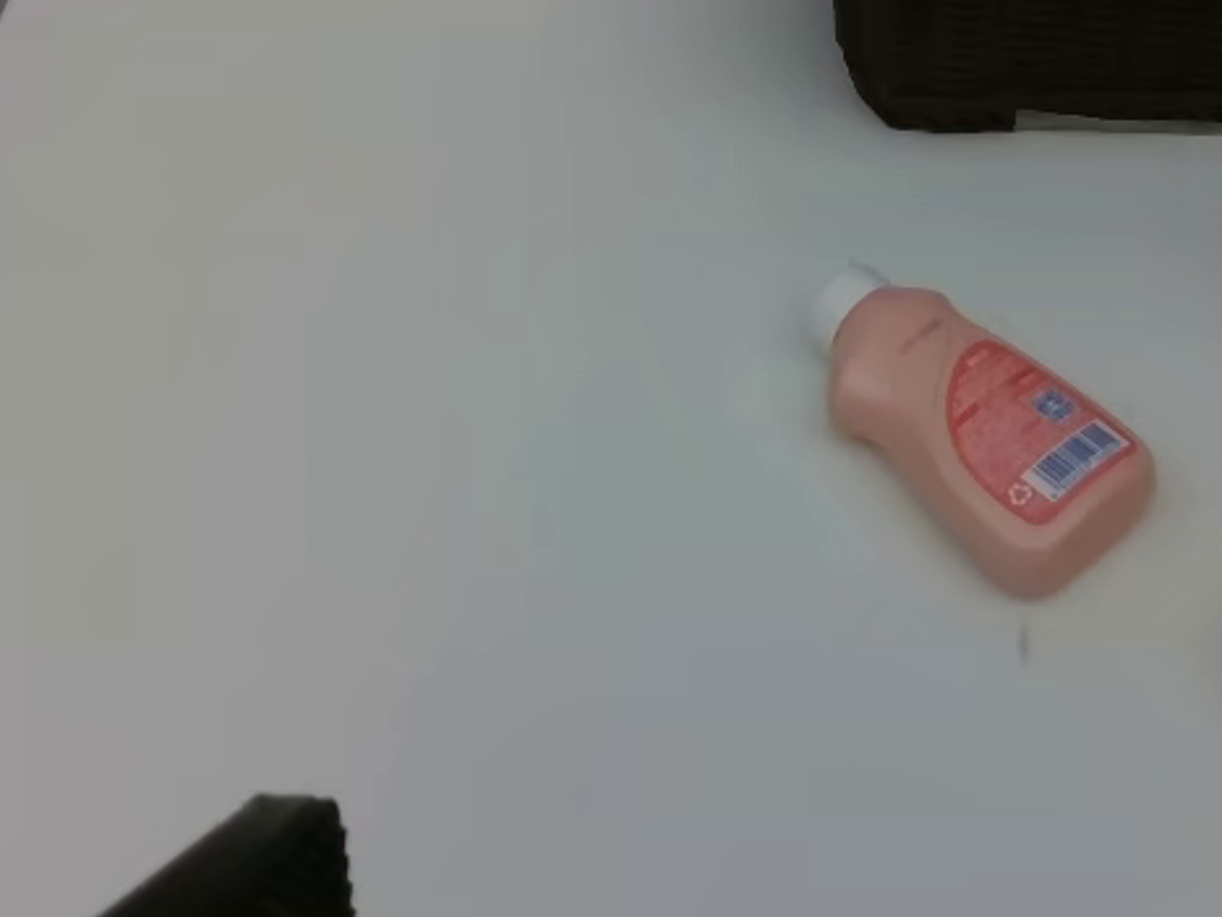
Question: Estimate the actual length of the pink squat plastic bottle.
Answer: 11.2 cm

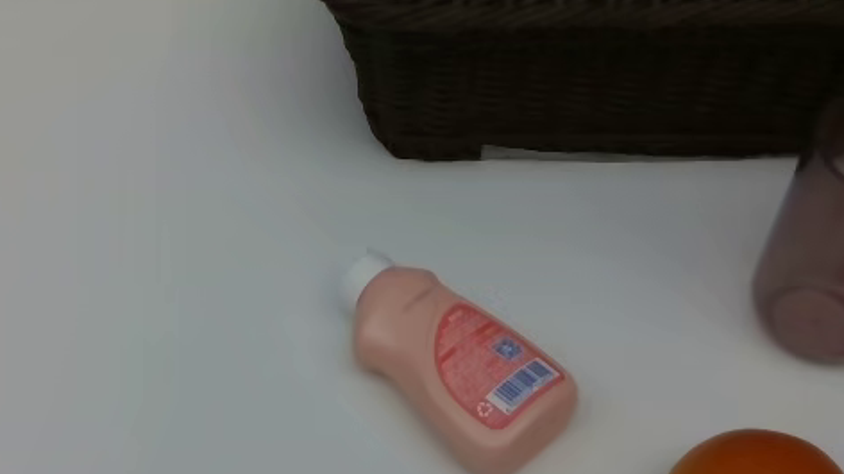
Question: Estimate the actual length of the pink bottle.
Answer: 11.2 cm

